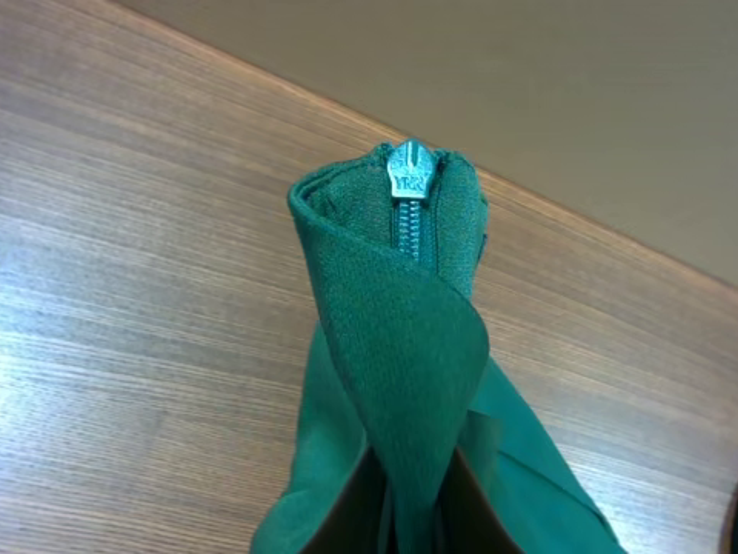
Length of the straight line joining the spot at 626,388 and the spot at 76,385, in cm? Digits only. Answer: 44.8
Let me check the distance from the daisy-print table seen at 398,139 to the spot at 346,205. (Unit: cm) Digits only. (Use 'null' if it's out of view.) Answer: null
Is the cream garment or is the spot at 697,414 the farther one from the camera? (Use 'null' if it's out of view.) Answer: null
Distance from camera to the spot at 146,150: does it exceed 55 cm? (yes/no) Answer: No
